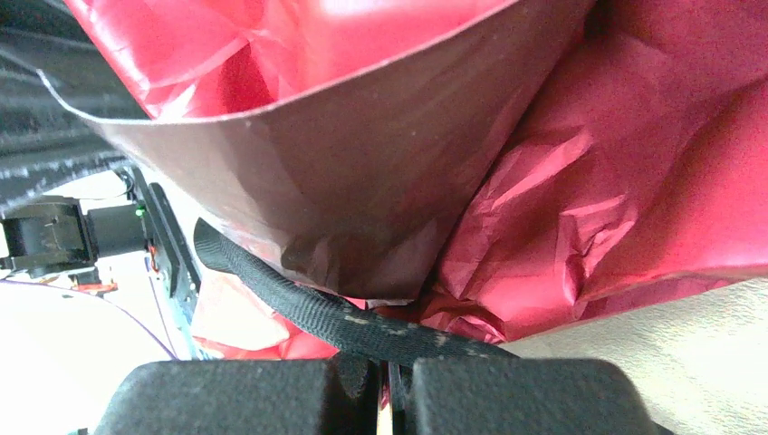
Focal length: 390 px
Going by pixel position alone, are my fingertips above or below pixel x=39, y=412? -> above
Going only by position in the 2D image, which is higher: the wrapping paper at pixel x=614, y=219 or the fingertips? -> the wrapping paper at pixel x=614, y=219
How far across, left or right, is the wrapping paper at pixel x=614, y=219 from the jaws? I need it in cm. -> right 4.6
